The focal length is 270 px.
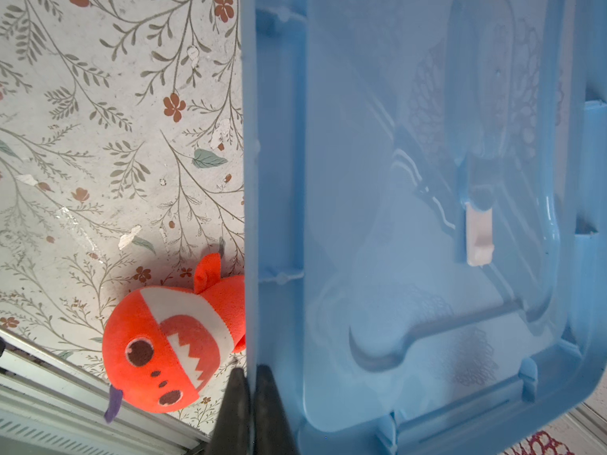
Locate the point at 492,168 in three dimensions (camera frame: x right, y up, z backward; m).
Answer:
(0.097, 0.029, -0.163)

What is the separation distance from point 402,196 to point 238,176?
0.565ft

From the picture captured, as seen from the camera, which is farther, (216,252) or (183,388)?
(216,252)

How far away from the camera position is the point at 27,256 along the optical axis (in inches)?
7.66

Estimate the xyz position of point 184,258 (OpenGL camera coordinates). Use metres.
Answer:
(-0.131, -0.031, -0.275)

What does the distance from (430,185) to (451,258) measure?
0.041 metres

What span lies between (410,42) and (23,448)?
57.6 centimetres

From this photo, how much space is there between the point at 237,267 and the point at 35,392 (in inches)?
10.93

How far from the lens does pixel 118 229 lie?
0.224 m

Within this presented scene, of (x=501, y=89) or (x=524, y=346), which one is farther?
(x=524, y=346)

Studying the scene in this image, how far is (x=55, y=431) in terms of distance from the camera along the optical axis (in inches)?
11.98

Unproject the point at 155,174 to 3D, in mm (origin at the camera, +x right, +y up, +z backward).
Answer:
(-133, 45, -219)

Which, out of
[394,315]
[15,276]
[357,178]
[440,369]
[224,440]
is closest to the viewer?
[224,440]

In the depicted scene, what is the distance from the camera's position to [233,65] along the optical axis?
21.1 centimetres

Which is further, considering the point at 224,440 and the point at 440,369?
the point at 440,369

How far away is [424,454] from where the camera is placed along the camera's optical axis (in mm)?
155

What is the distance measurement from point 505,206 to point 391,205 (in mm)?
83

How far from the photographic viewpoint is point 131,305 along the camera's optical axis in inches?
8.61

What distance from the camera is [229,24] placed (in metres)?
0.197

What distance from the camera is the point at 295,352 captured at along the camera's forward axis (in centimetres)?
12.3

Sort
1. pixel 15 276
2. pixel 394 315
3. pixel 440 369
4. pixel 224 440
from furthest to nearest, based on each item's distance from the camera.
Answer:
1. pixel 15 276
2. pixel 440 369
3. pixel 394 315
4. pixel 224 440

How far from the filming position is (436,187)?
0.472 ft

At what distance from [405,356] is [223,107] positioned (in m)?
0.213
